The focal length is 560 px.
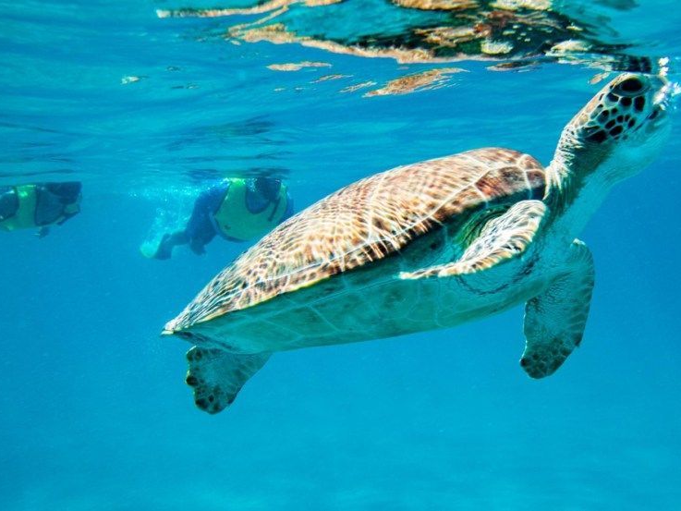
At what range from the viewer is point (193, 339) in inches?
195

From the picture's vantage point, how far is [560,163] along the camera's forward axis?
13.5 feet

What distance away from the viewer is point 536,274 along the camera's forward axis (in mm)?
4279

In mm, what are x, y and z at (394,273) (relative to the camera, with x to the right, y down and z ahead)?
(369, 121, 3873)

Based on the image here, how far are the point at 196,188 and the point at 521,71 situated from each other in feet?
57.8

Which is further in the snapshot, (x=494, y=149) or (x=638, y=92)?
(x=494, y=149)

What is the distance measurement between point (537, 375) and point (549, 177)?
2.00 m

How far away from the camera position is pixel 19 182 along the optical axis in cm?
2006

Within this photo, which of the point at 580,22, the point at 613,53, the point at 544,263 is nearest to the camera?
the point at 544,263

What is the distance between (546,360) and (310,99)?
30.7 feet

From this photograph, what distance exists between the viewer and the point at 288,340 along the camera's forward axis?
478 cm

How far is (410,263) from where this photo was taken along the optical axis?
154 inches

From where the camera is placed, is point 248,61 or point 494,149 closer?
point 494,149

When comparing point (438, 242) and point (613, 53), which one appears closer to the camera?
point (438, 242)

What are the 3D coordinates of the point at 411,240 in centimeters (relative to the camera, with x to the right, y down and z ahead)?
(48, -10, 380)

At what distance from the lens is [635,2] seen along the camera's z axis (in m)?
8.04

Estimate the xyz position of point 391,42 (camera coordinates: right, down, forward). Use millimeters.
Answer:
(861, -3597, 9522)

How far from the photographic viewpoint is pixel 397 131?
1729cm

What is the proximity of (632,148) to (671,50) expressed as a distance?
8097 millimetres

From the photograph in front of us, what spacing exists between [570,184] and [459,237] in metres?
0.92

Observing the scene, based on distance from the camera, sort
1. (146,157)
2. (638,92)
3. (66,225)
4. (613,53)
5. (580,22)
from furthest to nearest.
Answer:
1. (66,225)
2. (146,157)
3. (613,53)
4. (580,22)
5. (638,92)

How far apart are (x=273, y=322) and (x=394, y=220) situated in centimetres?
123

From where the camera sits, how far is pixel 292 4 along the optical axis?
7.79 metres
